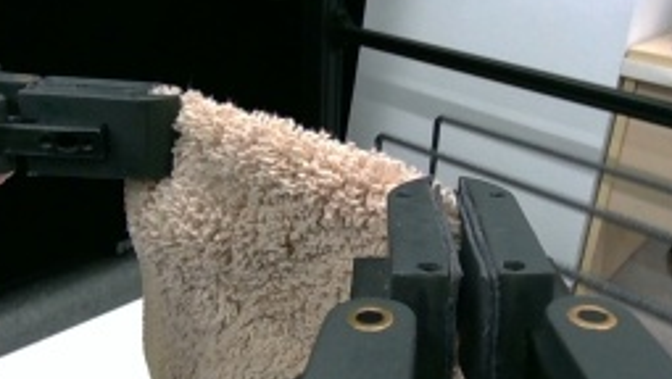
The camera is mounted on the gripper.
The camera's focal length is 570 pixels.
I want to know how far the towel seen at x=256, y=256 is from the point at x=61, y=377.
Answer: 42.0 cm.
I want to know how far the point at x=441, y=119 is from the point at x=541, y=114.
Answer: 30.6 cm.
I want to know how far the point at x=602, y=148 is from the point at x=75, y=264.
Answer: 146.8 cm.
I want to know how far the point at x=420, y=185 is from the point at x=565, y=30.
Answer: 138.3 cm.
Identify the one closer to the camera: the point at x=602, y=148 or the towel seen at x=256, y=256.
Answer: The towel seen at x=256, y=256.
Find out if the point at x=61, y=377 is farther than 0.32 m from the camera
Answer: Yes.
